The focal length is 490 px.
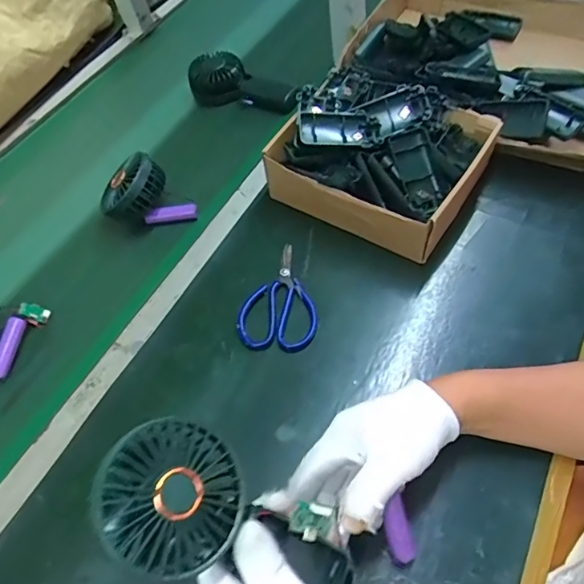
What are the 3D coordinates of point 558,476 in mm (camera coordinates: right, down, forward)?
(221, 152, 406)

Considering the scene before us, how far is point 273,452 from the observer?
43.5 centimetres

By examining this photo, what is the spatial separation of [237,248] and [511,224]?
0.315 meters

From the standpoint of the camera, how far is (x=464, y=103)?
0.601 metres

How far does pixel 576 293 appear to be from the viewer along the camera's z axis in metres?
0.504

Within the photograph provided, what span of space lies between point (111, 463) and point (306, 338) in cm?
25.6

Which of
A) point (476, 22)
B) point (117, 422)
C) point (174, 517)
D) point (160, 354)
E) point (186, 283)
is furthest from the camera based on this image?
point (476, 22)

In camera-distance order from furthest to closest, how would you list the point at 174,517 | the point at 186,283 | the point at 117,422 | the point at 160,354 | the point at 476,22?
the point at 476,22
the point at 186,283
the point at 160,354
the point at 117,422
the point at 174,517

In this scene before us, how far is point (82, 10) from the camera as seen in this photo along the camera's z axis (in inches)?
32.58

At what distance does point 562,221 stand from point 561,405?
26.9 cm

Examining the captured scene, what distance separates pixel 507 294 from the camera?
50.6 cm

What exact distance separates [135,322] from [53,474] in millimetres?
165

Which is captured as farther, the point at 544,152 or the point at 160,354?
the point at 544,152

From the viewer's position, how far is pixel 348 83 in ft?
1.984

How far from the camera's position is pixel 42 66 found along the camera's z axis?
0.792m

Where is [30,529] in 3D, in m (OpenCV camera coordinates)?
(-0.220, 0.200, 0.413)

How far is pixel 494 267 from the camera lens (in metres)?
0.525

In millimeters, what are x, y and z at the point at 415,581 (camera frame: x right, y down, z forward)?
(95, 221, 374)

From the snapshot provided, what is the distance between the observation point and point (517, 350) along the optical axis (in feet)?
1.563

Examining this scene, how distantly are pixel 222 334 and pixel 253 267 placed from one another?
90 mm

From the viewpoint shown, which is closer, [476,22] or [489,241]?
[489,241]

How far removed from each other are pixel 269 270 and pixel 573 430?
12.52 inches

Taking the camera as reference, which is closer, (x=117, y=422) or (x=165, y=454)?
(x=165, y=454)
